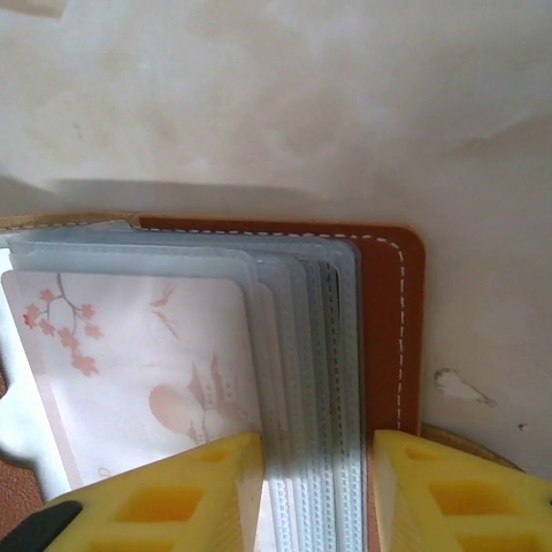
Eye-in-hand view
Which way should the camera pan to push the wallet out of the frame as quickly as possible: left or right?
left
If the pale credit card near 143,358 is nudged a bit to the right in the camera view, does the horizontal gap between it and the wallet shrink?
yes
